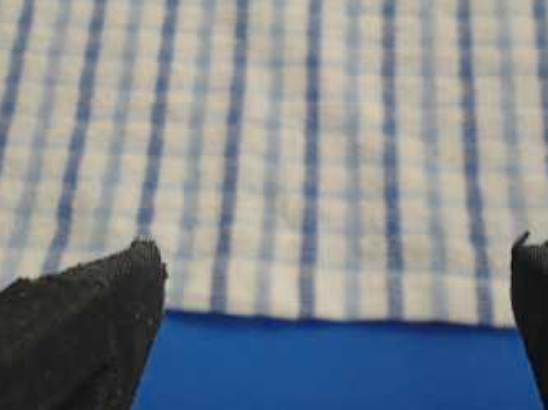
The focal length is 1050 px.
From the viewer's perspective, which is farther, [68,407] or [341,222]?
[341,222]

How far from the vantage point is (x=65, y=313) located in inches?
4.96

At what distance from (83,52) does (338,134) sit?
9.4 centimetres

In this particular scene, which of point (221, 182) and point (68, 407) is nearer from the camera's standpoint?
point (68, 407)

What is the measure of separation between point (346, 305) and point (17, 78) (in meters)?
0.140

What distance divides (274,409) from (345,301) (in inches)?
1.54

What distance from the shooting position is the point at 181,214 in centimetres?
33.1

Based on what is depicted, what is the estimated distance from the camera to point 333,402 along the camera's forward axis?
0.296 metres

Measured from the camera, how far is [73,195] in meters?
0.338

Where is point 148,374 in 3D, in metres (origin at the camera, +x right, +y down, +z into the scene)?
(-0.036, 0.049, 0.304)

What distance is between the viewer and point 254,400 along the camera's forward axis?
11.73 inches

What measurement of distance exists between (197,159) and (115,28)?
6.3 centimetres

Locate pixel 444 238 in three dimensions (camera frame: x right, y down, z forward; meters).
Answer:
(0.052, 0.010, 0.320)

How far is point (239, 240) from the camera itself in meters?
0.325

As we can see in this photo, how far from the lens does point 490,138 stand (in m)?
0.337

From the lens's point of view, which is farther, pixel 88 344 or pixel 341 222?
pixel 341 222

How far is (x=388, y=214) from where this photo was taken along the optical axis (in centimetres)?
32.6

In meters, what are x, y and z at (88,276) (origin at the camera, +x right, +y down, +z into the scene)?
(-0.025, 0.010, 0.141)

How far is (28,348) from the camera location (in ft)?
0.373

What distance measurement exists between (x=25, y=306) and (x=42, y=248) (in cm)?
20.5

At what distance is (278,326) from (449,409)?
55 mm
